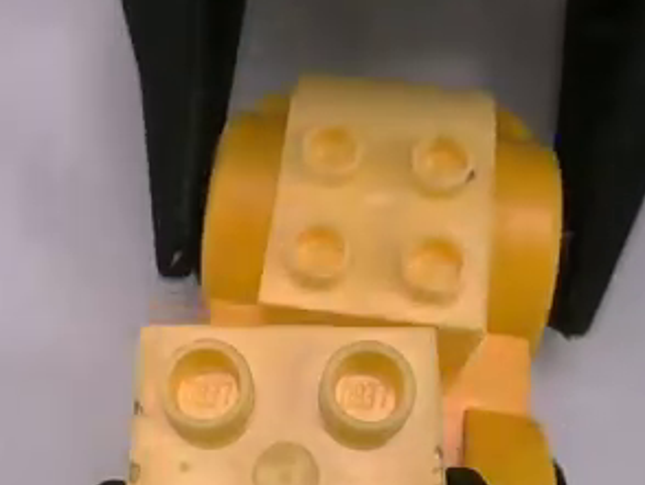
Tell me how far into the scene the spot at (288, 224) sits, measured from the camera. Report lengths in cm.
About 11.6 cm.

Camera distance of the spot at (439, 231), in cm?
About 11.7 cm.

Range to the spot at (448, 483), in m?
About 0.090 m.

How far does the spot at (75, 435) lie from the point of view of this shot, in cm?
About 15.0 cm.

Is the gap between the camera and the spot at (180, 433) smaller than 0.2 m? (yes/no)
Yes.

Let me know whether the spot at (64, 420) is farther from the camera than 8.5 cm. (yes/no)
Yes.

